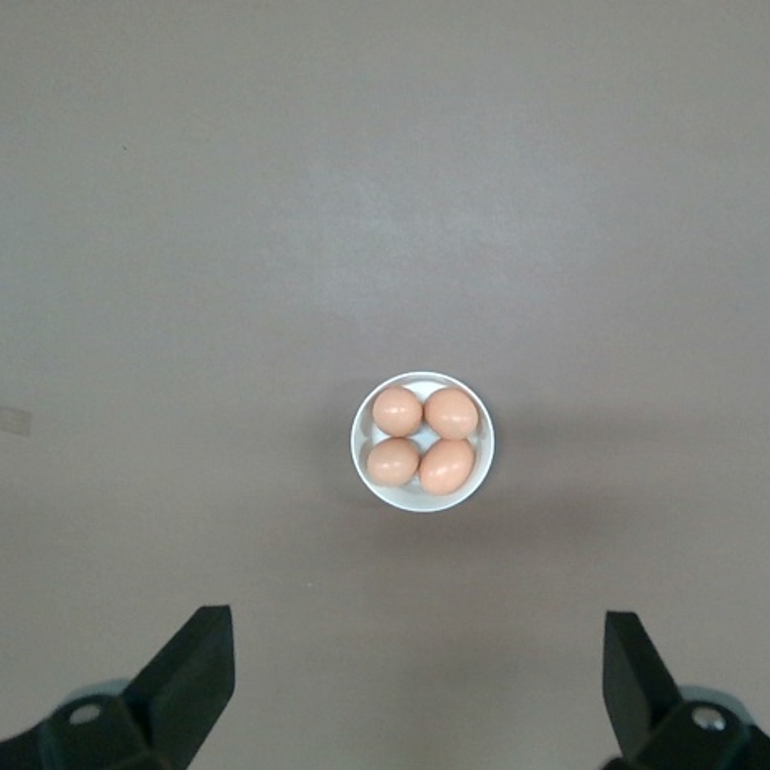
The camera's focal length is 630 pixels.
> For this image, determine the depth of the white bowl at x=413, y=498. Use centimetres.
54.2 cm
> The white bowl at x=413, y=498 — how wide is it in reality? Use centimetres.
12.2 cm
